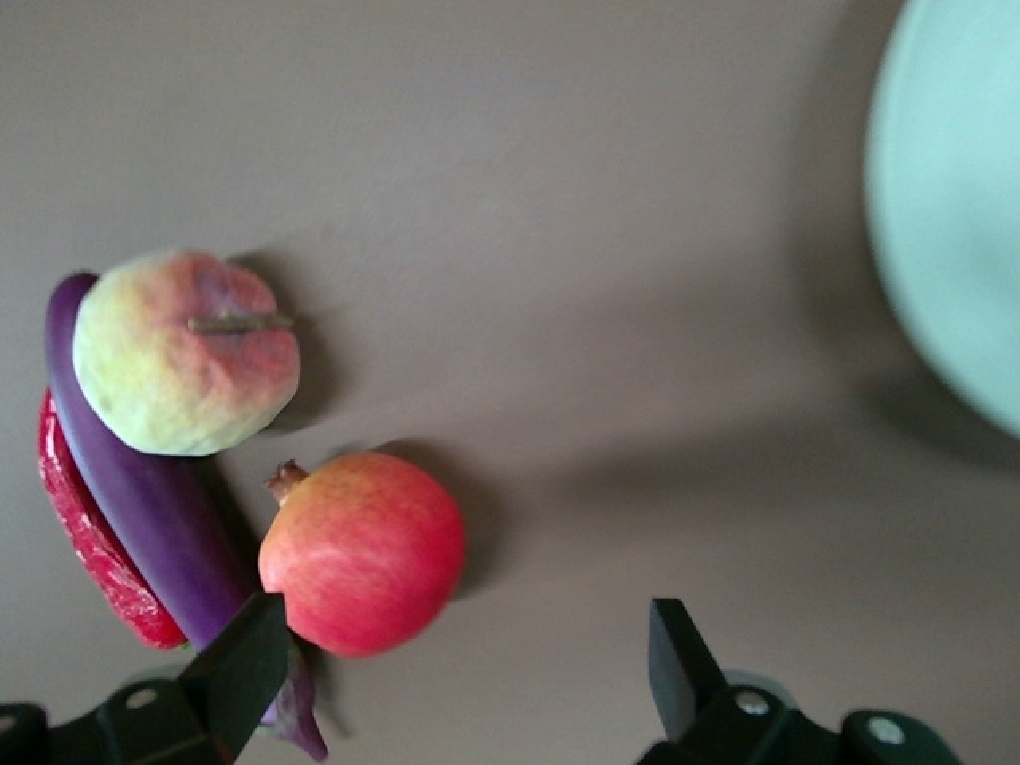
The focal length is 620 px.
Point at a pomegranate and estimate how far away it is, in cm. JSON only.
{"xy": [362, 552], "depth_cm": 21.4}
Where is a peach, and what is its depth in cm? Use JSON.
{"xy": [185, 353], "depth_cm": 20.9}
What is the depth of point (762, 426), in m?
0.249
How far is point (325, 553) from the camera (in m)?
0.214
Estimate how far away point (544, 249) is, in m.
0.247
